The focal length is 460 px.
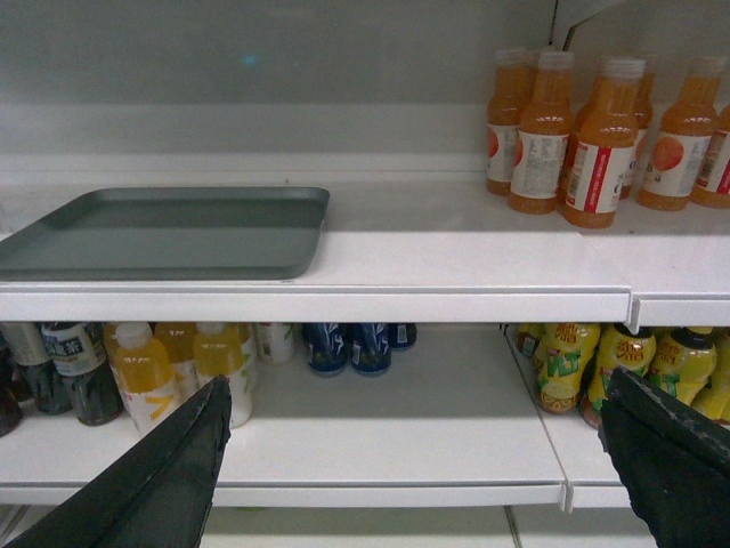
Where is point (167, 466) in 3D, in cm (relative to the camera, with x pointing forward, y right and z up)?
(7.3, -3.3, -2.9)

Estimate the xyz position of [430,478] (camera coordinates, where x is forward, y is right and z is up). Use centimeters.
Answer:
(60.7, 7.7, -26.2)

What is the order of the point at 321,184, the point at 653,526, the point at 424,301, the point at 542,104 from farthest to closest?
the point at 321,184, the point at 542,104, the point at 424,301, the point at 653,526

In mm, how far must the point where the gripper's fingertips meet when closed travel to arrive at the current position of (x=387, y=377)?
693

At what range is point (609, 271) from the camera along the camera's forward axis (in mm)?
485

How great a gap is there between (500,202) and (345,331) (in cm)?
31.6

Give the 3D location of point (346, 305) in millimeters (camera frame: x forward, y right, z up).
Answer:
(447, -26, -22)

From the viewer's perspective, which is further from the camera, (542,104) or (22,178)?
(22,178)

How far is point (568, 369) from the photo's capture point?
658 mm

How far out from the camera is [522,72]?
61.1 centimetres

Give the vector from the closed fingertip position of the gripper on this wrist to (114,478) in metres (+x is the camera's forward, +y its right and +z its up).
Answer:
(-0.032, -0.048, -0.007)

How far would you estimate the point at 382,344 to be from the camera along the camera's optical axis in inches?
29.82

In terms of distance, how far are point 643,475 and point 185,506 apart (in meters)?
0.084

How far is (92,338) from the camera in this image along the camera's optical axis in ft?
2.078

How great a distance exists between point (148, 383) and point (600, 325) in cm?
61.6

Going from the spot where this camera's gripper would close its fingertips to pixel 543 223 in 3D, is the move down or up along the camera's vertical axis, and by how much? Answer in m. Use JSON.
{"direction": "up", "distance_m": 0.101}

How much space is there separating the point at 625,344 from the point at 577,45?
0.410 metres

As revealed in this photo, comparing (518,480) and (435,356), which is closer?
(518,480)

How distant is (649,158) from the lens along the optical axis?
0.679 meters

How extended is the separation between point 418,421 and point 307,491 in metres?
0.192

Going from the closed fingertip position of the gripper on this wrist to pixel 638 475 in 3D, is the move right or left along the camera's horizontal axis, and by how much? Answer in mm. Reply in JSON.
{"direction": "right", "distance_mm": 42}

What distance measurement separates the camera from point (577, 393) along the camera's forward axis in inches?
26.89

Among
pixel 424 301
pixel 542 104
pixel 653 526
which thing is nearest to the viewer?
pixel 653 526

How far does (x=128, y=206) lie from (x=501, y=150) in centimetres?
53.5

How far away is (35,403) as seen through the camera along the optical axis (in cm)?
69.1

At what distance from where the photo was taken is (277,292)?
450mm

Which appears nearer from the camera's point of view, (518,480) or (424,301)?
(424,301)
